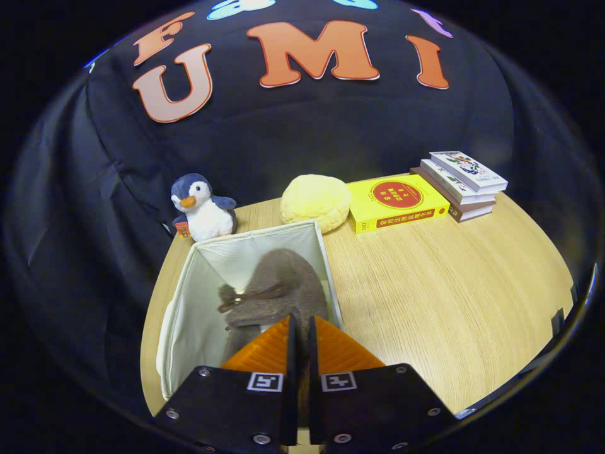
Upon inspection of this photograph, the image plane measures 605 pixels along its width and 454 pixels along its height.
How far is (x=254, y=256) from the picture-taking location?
312 mm

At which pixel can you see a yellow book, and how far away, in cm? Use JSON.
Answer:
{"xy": [395, 201], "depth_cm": 47.4}

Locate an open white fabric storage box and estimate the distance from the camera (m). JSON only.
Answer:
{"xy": [195, 302], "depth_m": 0.230}

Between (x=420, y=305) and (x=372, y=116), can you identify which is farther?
(x=372, y=116)

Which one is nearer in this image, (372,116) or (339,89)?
(339,89)

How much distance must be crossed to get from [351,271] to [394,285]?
0.091m

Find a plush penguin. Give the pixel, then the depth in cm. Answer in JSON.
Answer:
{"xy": [203, 209], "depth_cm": 44.2}

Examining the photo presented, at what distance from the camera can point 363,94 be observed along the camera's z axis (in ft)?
1.605

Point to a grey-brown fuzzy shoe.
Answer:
(280,285)

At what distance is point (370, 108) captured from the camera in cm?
52.5

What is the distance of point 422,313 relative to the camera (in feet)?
0.913

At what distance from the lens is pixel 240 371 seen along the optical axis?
6.4cm

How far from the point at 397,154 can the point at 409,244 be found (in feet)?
1.398

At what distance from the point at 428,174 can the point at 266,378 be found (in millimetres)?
697

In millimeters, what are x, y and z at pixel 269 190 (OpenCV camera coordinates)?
(-118, -149, 724)

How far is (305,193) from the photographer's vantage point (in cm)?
42.7

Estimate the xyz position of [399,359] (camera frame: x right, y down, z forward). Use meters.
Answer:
(0.147, 0.225, 0.223)

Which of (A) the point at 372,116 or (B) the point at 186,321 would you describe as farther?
(A) the point at 372,116

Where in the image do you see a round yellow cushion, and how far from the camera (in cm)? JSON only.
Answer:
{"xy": [315, 200], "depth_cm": 41.8}

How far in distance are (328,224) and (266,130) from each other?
1.295 ft

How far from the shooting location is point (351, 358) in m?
0.082

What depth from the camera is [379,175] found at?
700 mm
